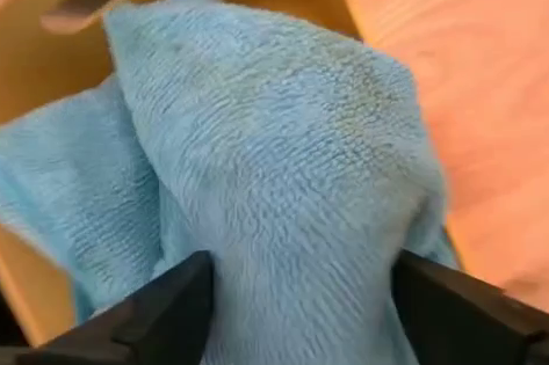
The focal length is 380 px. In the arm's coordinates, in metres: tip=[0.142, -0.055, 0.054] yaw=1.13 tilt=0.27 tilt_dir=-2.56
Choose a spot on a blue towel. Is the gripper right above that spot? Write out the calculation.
Blue towel: at (273, 179)
Going straight down, the gripper lands at: (298, 269)
Offset right in the image ≈ -0.004 m
Offset up in the image ≈ 0.029 m
Image right, in the arm's axes = (cos(yaw), sin(yaw)) = (cos(1.13), sin(1.13)) = (0.427, 0.904)
Image up, in the arm's axes = (-sin(yaw), cos(yaw)) = (-0.904, 0.427)
Move = offset right × image right + offset up × image up = -0.004 × (0.427, 0.904) + 0.029 × (-0.904, 0.427) = (-0.028, 0.009) m
Goal = tip + move = (0.142, -0.055) + (-0.028, 0.009) = (0.114, -0.046) m
Distance to move = √((-0.028)² + 0.009²) = 0.029 m
Lined up (within 0.02 m)? 0.029 ≥ 0.02, so no
